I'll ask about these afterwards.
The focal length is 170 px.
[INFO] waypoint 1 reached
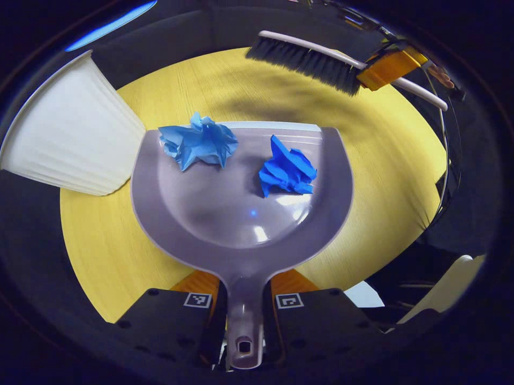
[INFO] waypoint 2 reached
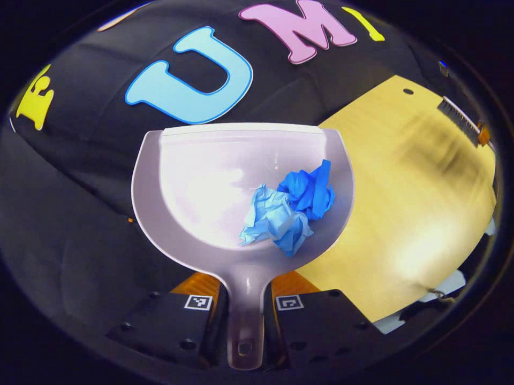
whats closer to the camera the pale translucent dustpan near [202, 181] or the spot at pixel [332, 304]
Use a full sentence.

Between the pale translucent dustpan near [202, 181] and the spot at pixel [332, 304], the lens is nearest to the spot at pixel [332, 304].

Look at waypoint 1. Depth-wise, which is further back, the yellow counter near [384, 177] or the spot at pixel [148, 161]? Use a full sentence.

Between the yellow counter near [384, 177] and the spot at pixel [148, 161], the object deeper in the scene is the yellow counter near [384, 177].

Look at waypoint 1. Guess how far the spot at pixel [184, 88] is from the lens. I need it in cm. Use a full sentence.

The z-distance from the camera to the spot at pixel [184, 88] is 22.7 cm.

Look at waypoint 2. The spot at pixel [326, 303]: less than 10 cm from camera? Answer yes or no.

yes

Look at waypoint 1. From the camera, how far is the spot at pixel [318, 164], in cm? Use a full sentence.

The camera sees the spot at pixel [318, 164] at a depth of 16.0 cm.

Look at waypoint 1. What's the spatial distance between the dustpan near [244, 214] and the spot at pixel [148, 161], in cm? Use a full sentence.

The real-world distance between the dustpan near [244, 214] and the spot at pixel [148, 161] is approximately 10.7 cm.

